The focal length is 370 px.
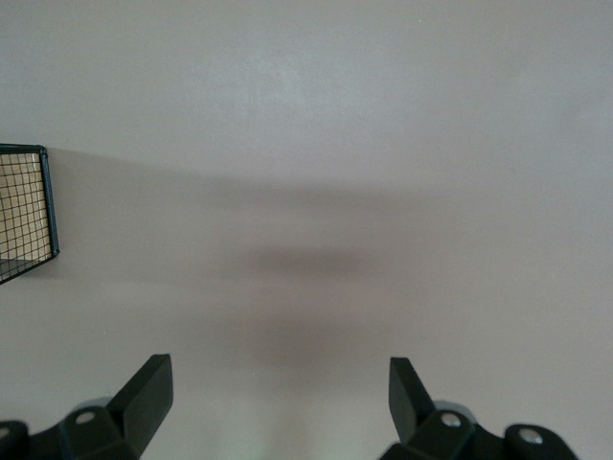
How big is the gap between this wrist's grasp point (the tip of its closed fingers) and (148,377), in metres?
0.058

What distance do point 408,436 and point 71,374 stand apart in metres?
0.645

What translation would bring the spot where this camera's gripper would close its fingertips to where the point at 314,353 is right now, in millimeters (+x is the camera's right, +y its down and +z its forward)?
(20, 134, 426)

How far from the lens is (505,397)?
0.621 meters

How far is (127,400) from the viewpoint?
0.381ft

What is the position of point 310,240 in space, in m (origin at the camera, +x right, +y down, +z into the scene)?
(0.003, 0.012, 0.543)

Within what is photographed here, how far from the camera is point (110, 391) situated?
0.599 meters

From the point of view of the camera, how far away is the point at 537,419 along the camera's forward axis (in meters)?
0.634

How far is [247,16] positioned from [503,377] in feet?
2.194

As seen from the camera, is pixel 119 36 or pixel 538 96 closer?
pixel 119 36

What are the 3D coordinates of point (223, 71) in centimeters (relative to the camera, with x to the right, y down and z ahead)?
(-11.2, -21.0, 48.4)

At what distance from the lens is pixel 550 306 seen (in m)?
0.581

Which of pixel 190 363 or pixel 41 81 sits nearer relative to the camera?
pixel 41 81

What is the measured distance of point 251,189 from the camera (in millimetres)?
522

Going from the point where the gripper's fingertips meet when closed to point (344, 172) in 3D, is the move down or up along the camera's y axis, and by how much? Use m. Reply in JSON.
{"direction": "up", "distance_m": 0.143}

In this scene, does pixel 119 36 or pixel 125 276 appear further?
pixel 125 276

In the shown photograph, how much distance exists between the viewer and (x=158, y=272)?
0.550 metres

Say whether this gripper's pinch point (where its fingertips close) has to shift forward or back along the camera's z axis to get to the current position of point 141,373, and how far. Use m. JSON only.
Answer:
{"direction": "back", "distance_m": 0.034}

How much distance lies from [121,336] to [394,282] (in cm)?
43.2

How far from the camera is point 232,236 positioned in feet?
1.767

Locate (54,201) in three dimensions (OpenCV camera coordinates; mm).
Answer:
(-361, -42, 520)

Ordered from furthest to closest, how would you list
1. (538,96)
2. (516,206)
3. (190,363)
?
(190,363), (516,206), (538,96)

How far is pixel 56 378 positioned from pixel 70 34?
20.13 inches

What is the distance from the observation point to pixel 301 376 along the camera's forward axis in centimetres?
60.0

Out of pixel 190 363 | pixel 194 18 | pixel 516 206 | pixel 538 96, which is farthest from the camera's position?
pixel 190 363

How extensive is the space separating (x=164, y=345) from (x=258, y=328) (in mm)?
151

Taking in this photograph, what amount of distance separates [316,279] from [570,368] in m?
0.454
